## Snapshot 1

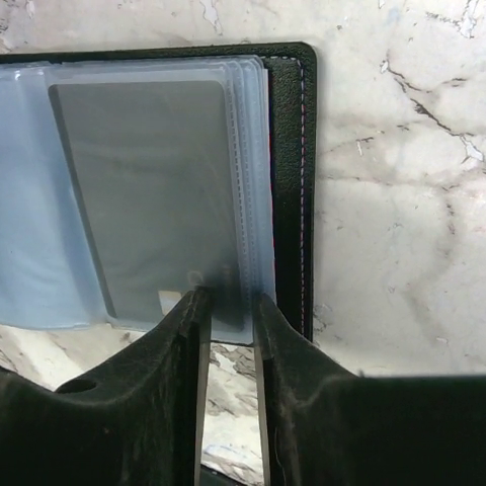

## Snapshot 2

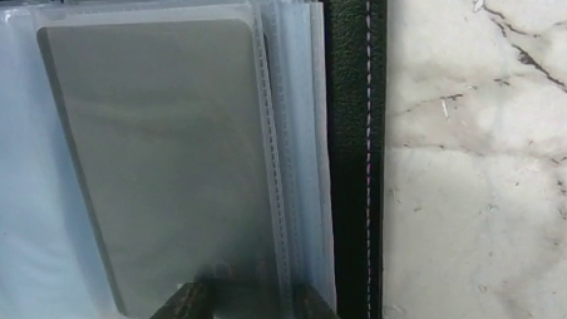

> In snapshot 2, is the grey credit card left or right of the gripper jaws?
left
